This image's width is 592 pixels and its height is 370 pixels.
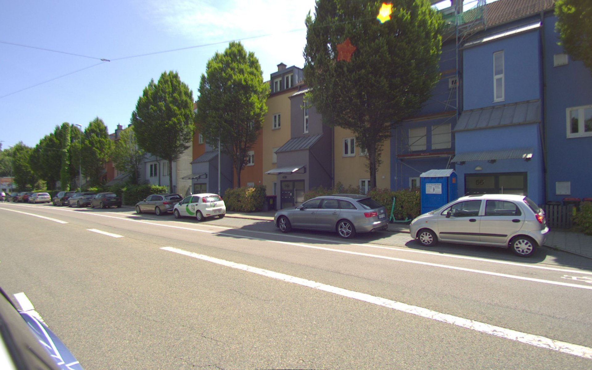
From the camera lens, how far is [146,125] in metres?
27.7

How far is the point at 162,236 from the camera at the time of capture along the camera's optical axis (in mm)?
10185

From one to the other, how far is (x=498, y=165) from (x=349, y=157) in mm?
8901

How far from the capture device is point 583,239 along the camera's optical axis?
29.6ft

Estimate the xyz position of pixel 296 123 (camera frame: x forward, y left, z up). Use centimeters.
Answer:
(2177, -33, 415)

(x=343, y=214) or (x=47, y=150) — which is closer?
(x=343, y=214)

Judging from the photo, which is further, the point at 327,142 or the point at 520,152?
the point at 327,142

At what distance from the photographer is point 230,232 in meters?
13.0

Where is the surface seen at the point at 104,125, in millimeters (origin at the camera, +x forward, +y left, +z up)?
(42877, 26119, 7960)

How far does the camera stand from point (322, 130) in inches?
802

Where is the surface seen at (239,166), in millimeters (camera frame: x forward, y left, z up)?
(23608, 3956, 1265)

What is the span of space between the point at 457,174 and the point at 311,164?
865 centimetres

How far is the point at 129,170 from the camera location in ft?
133

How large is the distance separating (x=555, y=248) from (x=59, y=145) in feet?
192

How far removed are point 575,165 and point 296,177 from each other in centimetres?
1347

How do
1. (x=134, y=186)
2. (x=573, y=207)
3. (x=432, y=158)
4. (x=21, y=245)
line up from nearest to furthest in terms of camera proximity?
1. (x=21, y=245)
2. (x=573, y=207)
3. (x=432, y=158)
4. (x=134, y=186)

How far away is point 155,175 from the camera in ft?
124

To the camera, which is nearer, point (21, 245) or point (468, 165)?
point (21, 245)

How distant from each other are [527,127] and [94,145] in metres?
45.5

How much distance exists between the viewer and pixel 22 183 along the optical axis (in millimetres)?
61288

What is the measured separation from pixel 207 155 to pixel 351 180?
14.9m

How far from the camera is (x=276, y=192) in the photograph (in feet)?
81.2

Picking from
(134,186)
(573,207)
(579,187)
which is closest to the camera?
(573,207)
